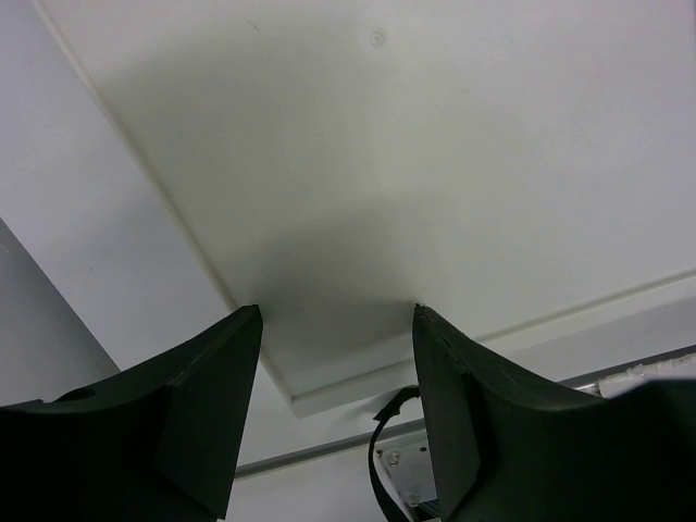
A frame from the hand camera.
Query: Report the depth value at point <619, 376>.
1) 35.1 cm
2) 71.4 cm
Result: 1) 35.1 cm
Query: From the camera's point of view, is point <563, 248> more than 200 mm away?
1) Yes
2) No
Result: 2) No
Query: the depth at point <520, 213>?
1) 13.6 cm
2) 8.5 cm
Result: 1) 13.6 cm
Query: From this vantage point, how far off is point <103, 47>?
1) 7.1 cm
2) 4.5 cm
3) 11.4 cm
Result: 3) 11.4 cm
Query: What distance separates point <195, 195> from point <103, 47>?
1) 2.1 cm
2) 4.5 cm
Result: 2) 4.5 cm
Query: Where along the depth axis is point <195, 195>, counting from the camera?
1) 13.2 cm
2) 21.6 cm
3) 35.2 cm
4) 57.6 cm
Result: 1) 13.2 cm
